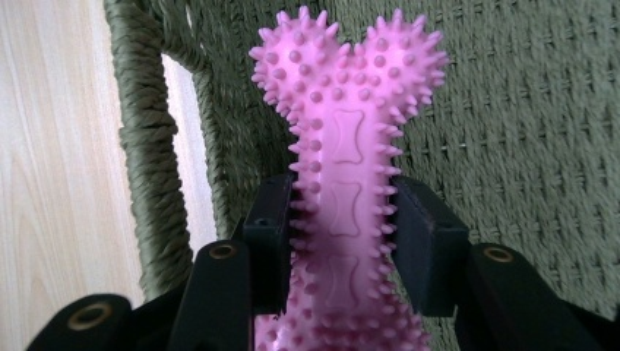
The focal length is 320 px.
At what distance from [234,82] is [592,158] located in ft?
0.645

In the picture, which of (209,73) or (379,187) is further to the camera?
(209,73)

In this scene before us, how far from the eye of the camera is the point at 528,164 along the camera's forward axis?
0.174 meters

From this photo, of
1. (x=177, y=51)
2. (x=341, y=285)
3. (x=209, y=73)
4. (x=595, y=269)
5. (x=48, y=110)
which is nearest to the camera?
(x=341, y=285)

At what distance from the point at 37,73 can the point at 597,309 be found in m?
0.374

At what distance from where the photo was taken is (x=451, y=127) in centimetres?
17.9

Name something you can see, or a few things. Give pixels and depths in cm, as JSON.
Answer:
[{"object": "pink spiky bone-shaped toy", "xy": [344, 146], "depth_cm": 7.4}]

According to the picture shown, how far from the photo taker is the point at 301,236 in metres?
0.078

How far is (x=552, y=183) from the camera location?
0.172 metres

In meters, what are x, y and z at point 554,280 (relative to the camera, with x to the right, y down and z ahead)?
(0.134, 0.057, 0.173)

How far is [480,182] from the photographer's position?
178 mm

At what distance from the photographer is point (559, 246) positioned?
0.566 ft

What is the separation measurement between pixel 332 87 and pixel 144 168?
50 millimetres

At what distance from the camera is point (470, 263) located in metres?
0.062

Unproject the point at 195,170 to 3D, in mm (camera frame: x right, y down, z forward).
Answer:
(-73, -3, 202)

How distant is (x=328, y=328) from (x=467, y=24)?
180 millimetres

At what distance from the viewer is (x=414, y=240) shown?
7.2 centimetres

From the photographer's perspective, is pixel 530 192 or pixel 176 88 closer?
pixel 530 192
